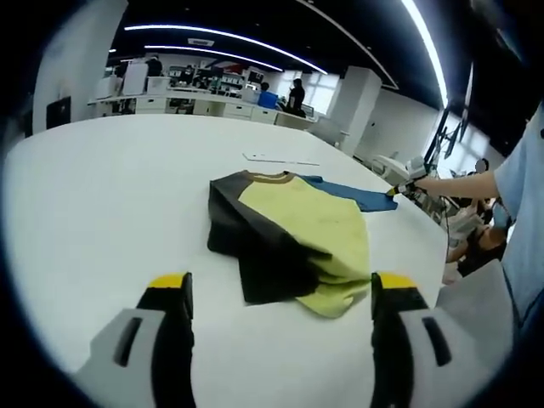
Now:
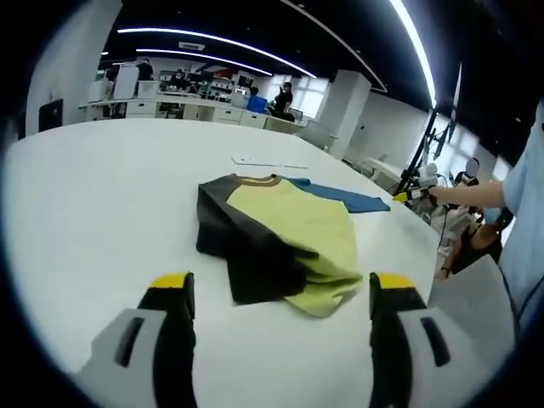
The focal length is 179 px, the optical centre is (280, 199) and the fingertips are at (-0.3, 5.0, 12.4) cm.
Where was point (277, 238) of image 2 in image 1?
[291, 238]
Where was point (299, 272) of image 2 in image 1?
[311, 273]
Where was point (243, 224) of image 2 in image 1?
[255, 223]
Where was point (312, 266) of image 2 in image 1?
[324, 267]
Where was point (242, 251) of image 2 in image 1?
[255, 250]
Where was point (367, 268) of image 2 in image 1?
[377, 268]
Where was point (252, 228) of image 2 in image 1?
[265, 227]
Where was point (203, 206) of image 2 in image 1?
[215, 203]
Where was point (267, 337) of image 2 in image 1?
[277, 338]
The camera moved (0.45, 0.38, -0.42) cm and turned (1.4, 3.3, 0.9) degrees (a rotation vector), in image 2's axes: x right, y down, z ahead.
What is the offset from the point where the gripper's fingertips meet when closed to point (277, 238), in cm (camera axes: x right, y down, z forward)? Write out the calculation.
Same point in image 1: (291, 238)
Lens distortion: small
Without the rotation = (291, 238) rotated by (-1.4, -3.3, -0.9) degrees = (281, 242)
Parallax in x = 281 - 277 = 4 px, too small to triangulate
Depth ≈ 21.1 cm
Right of the camera = (x - centre x) * depth / focal length = (277 - 280) * 21.1 / 179 = -0.4 cm
Down from the camera = (y - centre y) * depth / focal length = (238 - 199) * 21.1 / 179 = 4.6 cm
Offset = (right, down, depth) - fingertips = (-0.4, 4.6, 21.1) - (-0.3, 5.0, 12.4) = (-0.1, -0.4, 8.7) cm
Between the fingers? no
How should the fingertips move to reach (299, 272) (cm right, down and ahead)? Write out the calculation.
Same point in image 1: (311, 273)
Lens distortion: small
Without the rotation = (311, 273) rotated by (-1.4, -3.3, -0.9) degrees = (302, 277)
Parallax in y = 277 - 272 = 5 px, too small to triangulate
Depth ≈ 21.1 cm
Right of the camera ≈ 2.4 cm
Down from the camera ≈ 9.2 cm
Offset = (right, down, depth) - fingertips = (2.4, 9.2, 21.1) - (-0.3, 5.0, 12.4) = (2.7, 4.2, 8.7) cm
Between the fingers? no
